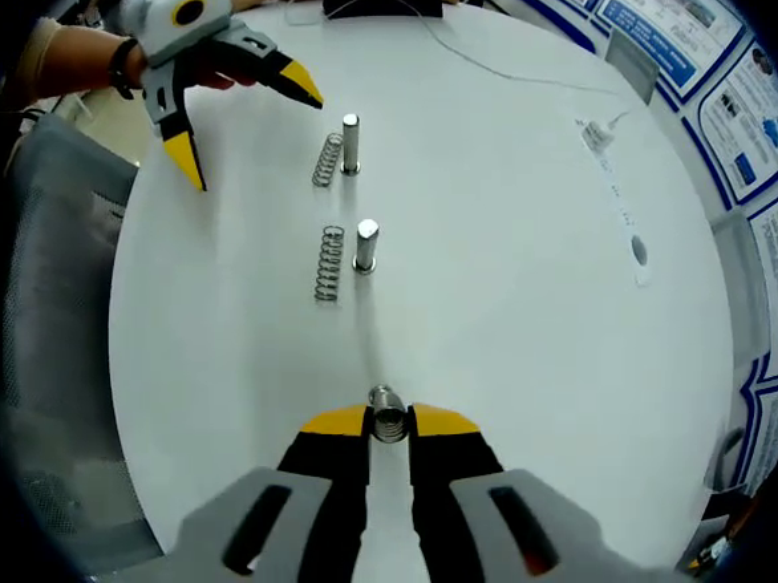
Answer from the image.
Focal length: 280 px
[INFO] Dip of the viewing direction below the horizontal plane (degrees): 75
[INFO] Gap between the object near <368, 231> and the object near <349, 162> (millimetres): 75
